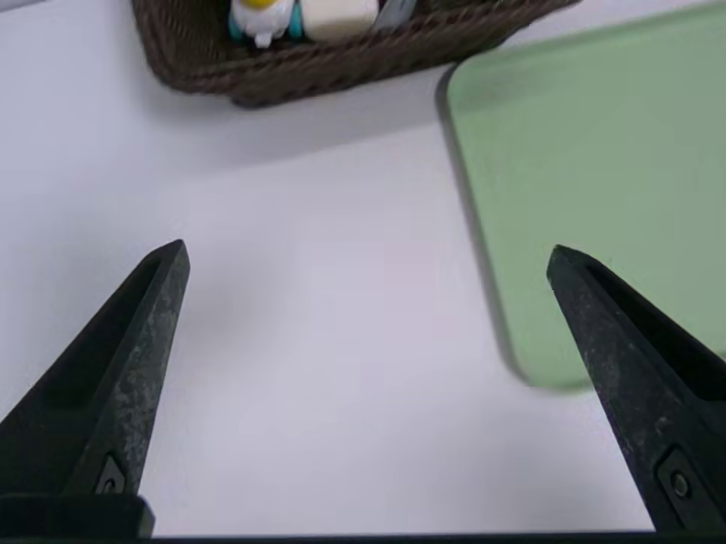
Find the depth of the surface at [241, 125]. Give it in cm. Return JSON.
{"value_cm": 41.1}
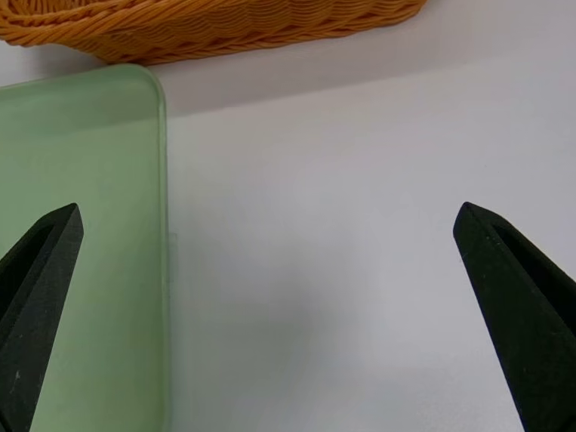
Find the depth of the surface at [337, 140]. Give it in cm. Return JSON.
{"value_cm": 31.6}
